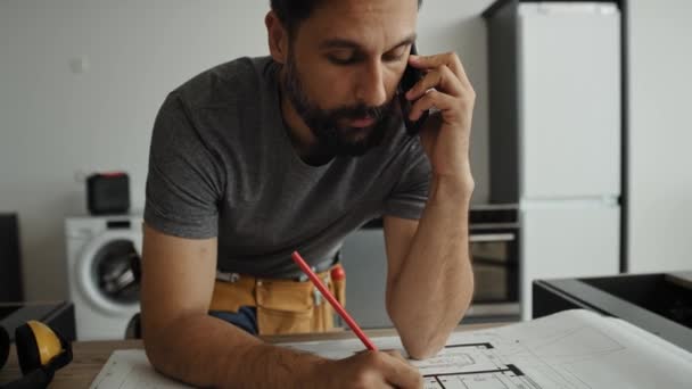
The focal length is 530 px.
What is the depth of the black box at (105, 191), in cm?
304.7
